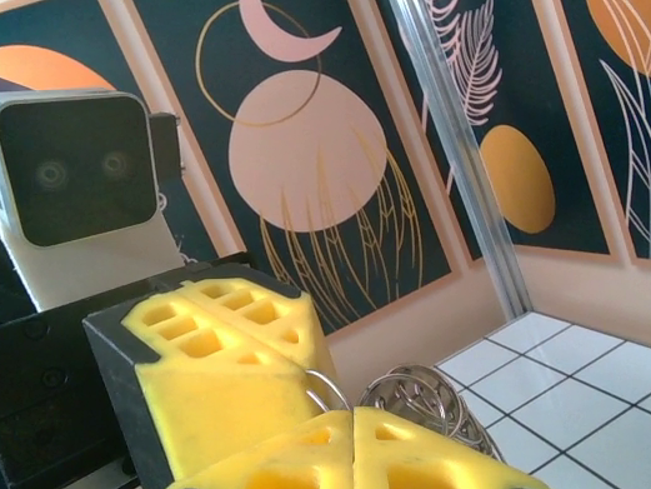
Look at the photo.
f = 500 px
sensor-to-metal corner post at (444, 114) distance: 82.3cm
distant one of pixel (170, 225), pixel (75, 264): pixel (170, 225)
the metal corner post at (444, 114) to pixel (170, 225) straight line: 47.6cm
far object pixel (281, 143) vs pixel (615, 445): pixel (281, 143)
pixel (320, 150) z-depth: 79.6cm
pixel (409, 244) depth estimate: 84.2cm
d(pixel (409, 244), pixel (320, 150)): 21.8cm
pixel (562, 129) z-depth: 62.7cm
